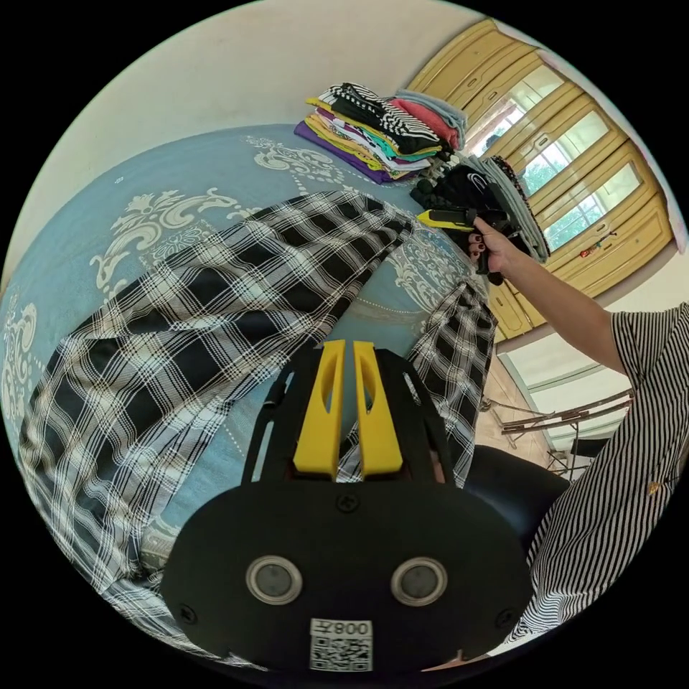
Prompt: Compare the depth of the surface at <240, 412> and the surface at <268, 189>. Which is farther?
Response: the surface at <268, 189>

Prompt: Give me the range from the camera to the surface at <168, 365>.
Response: ~17.6 centimetres

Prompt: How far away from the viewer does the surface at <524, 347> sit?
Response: ~143.0 centimetres

